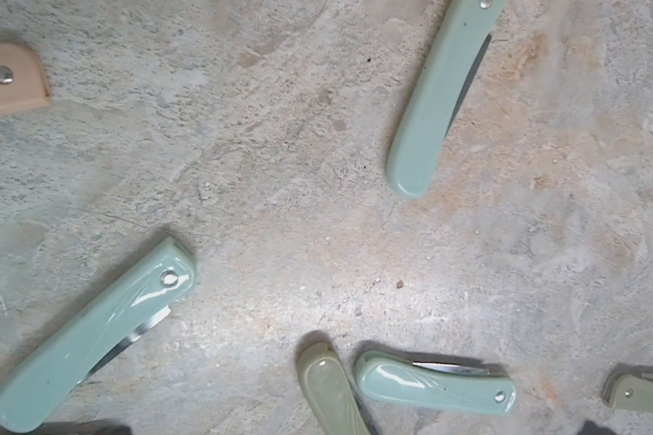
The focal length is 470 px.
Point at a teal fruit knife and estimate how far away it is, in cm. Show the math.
Position in the image: (110, 324)
Endpoints: (75, 316), (112, 358)
Size in pixels = √((112 − 75)² + (358 − 316)²) = 56 px
True size ≈ 2.2 cm
Distance from the camera = focal length × true size ÷ size in pixels = 470 × 2.2 ÷ 56 = 18.5 cm
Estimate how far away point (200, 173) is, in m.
0.196
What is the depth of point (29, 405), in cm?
19.0
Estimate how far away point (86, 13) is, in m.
0.171
